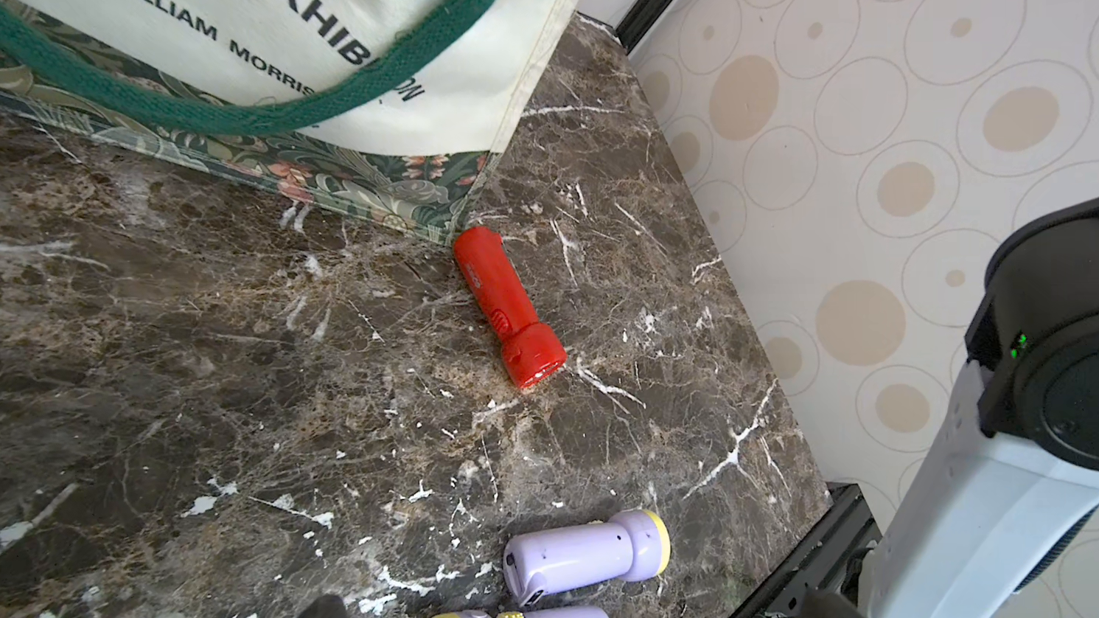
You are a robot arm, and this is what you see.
How far is the red flashlight @ (532, 352) to the lilac flashlight @ (562, 558)? Tell me briefly. -> Around 13.3 centimetres, point to point.
How long does the lilac flashlight @ (562, 558) measure from end to end? Tell me briefly. -> It comes to about 12.1 centimetres.
